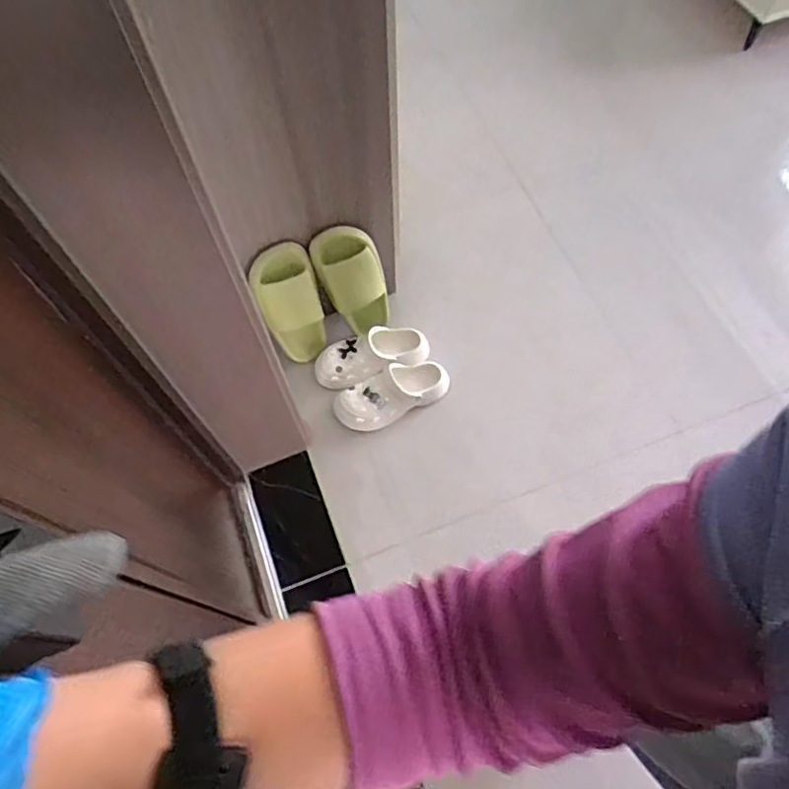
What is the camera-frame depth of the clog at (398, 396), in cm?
135.4
